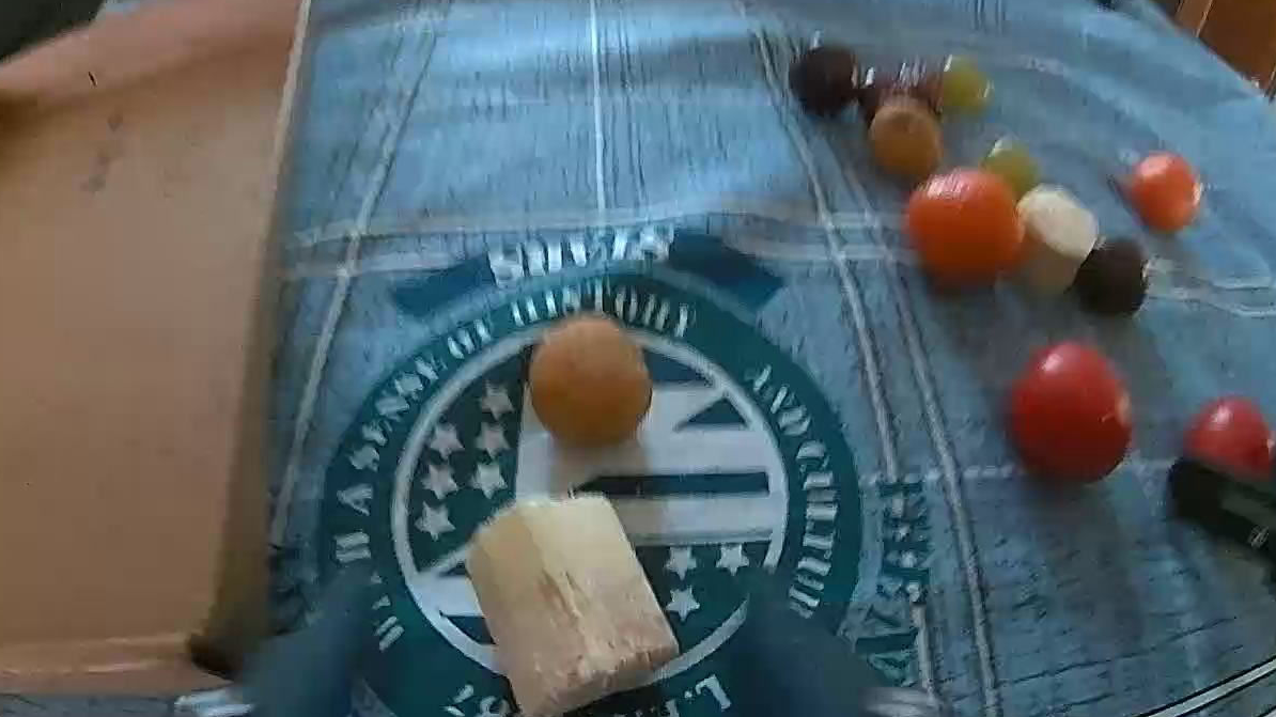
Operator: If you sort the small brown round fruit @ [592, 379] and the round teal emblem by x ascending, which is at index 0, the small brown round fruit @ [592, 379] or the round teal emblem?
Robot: the small brown round fruit
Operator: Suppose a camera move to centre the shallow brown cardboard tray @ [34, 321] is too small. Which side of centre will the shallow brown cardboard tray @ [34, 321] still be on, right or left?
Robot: left
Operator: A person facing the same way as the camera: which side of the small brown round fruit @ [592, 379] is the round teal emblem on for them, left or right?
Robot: right
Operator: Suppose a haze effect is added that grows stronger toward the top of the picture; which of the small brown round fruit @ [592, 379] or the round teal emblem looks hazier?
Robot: the small brown round fruit
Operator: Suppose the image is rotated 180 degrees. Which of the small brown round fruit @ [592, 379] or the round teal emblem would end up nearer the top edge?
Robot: the round teal emblem
